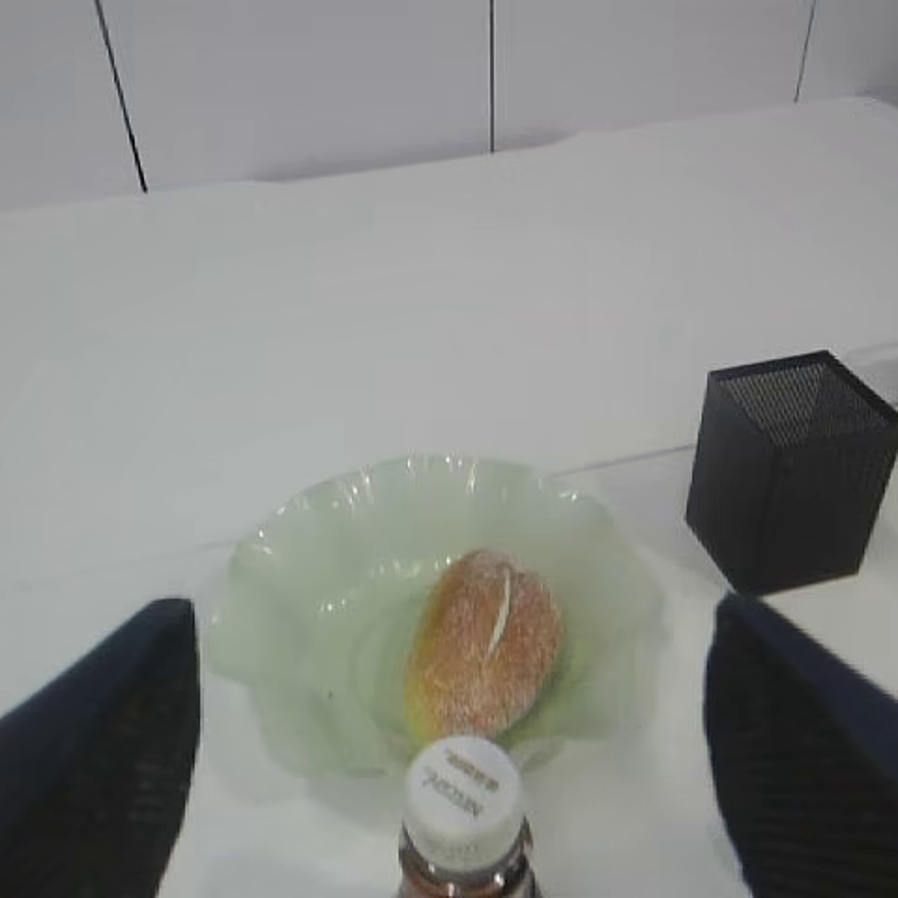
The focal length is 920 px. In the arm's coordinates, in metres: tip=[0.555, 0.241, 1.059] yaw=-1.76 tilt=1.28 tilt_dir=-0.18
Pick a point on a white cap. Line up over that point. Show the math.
White cap: at (464, 814)
Spot straight below the gripper: below the picture
Offset right in the picture ≈ 0.004 m
Offset up in the picture ≈ 0.050 m
Picture right, in the arm's axes = (cos(yaw), sin(yaw)) = (cos(-1.76), sin(-1.76)) = (-0.188, -0.982)
Picture up, in the arm's axes = (-sin(yaw), cos(yaw)) = (0.982, -0.188)
Move = offset right × picture right + offset up × picture up = 0.004 × (-0.188, -0.982) + 0.050 × (0.982, -0.188) = (0.048, -0.013) m
Target = tip + move = (0.555, 0.241) + (0.048, -0.013) = (0.603, 0.228) m
Length of the move = √(0.048² + (-0.013)²) = 0.050 m
Lined up before the move (within 0.02 m)? 0.050 ≥ 0.02, so no
